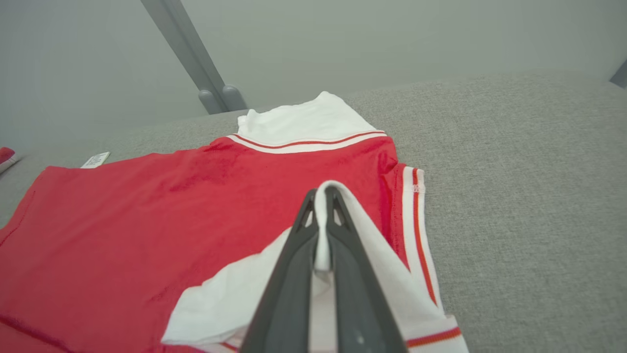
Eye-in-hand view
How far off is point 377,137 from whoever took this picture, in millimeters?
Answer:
220 mm.
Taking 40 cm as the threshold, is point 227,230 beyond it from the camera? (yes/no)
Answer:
No.
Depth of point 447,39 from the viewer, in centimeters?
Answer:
48.5 cm.
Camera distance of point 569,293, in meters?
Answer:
0.138 m.
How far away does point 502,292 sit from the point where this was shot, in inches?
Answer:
5.7 in.
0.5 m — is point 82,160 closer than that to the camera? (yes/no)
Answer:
Yes.
